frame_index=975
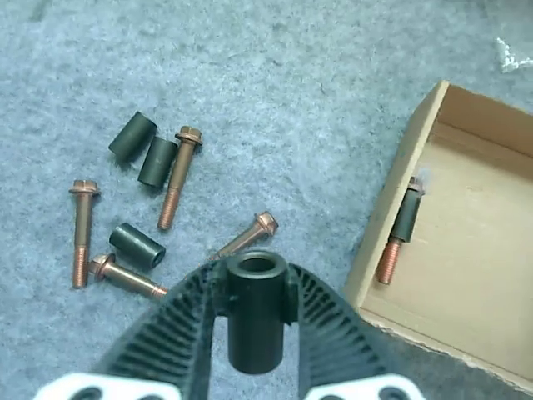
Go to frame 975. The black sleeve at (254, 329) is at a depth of 10.9 cm.
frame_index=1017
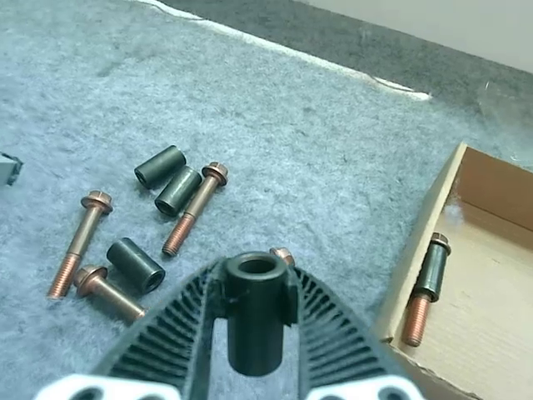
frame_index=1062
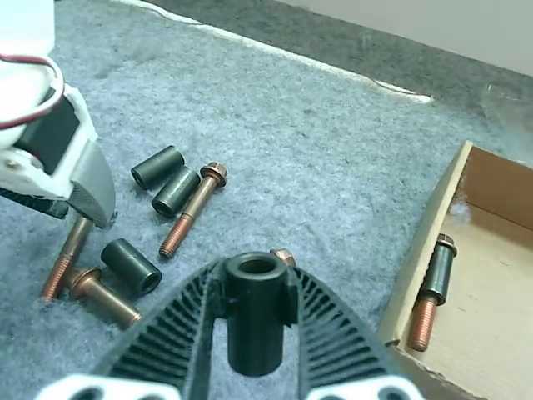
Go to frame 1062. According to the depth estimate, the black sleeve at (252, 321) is 10.8 cm from the camera.
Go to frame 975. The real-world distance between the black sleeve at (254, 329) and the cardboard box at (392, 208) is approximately 13.5 cm.
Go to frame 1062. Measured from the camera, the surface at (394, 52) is 40.5 cm away.
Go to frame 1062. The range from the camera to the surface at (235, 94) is 34.1 cm.
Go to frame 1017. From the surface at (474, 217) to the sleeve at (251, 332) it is 22.9 cm.
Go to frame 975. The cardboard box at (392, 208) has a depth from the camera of 21.7 cm.
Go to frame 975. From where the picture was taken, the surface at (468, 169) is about 27.1 cm away.
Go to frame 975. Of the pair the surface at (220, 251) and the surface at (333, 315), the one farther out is the surface at (220, 251).
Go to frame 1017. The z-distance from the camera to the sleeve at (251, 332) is 10.9 cm.
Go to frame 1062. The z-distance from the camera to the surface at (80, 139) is 17.3 cm.
